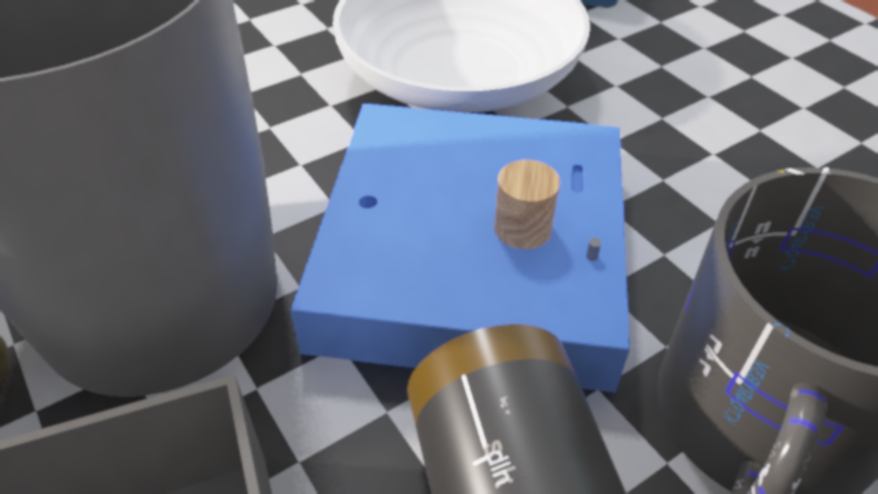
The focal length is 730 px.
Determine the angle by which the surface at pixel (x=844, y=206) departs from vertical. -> 1 deg.
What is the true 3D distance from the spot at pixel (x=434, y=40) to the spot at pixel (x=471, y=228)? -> 20.0 centimeters.
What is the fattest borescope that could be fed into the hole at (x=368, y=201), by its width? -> 0.9 centimeters.
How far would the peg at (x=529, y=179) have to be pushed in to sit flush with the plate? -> 2.9 centimeters.
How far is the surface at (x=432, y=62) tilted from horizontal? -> 0 deg.
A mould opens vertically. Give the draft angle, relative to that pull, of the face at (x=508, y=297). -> 90 deg.
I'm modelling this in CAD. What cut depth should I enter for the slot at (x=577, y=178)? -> 0.3 centimeters.
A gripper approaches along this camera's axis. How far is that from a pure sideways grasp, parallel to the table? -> 47 deg.
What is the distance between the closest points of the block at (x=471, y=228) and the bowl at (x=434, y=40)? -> 0.6 centimeters.
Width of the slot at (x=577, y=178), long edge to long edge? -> 0.6 centimeters.
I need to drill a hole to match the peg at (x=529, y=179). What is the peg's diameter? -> 2.6 centimeters.
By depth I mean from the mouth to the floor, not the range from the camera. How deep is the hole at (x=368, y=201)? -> 0.6 centimeters.
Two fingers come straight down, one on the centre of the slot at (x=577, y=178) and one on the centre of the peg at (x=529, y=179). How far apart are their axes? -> 4.4 centimeters.
